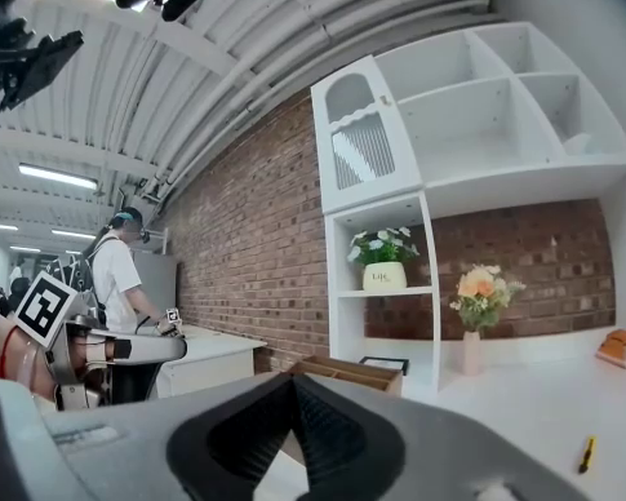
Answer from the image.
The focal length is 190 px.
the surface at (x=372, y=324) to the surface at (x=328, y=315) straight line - 22 cm
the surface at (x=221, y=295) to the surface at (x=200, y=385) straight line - 81 cm
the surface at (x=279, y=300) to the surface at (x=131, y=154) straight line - 295 cm
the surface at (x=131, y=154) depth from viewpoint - 192 cm
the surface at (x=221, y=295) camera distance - 142 cm
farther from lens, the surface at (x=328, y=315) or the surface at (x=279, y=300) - the surface at (x=279, y=300)
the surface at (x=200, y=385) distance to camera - 68 cm
